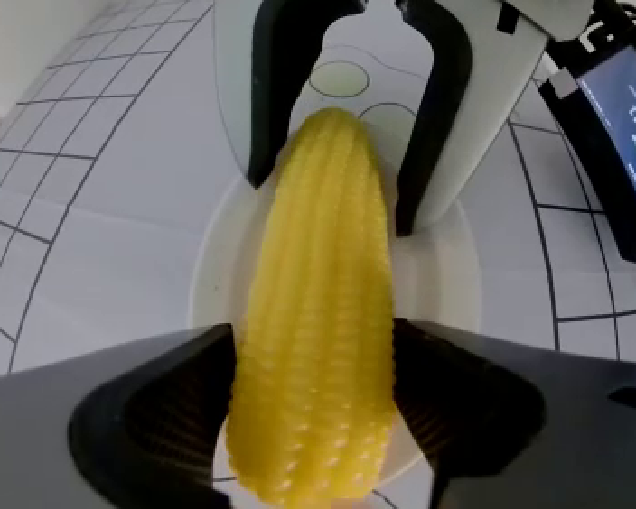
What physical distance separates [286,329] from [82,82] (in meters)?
0.317

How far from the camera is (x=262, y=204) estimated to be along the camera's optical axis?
0.127 metres

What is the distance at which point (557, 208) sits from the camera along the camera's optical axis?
0.137 meters

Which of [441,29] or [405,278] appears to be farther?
[405,278]

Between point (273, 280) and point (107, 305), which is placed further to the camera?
point (107, 305)

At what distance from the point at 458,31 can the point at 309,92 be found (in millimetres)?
135

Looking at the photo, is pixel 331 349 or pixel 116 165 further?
pixel 116 165

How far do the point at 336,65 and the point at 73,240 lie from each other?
224 millimetres

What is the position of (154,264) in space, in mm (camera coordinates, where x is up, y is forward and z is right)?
(-8, 126, -82)

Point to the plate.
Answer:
(208,264)

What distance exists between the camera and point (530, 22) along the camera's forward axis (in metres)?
0.050

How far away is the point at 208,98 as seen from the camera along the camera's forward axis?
168 mm

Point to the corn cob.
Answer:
(308, 314)

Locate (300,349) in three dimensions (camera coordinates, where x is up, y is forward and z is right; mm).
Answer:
(-24, 68, -4)

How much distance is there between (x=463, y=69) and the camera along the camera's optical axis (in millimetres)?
63

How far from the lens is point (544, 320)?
0.118m

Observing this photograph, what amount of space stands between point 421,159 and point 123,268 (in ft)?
0.484

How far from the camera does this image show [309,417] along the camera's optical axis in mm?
62

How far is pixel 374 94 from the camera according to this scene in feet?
0.557
